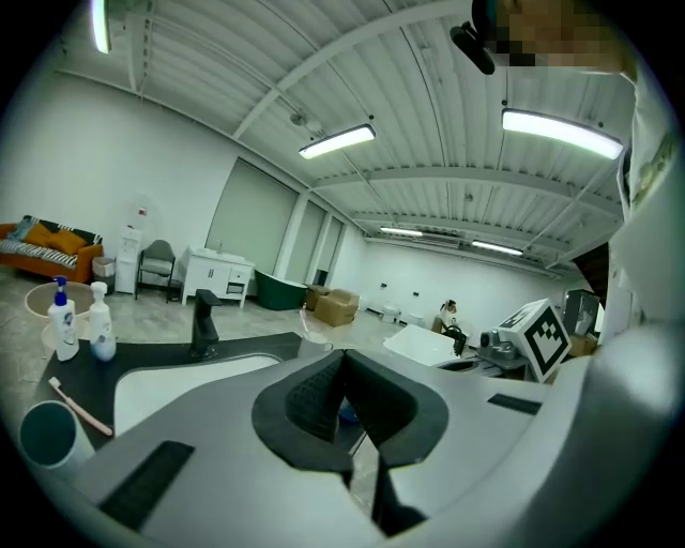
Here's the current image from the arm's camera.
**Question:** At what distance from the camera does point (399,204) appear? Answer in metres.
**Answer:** 3.70 meters.

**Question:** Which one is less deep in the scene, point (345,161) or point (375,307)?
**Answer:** Point (345,161).

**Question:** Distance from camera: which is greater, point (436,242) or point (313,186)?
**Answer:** Point (436,242).

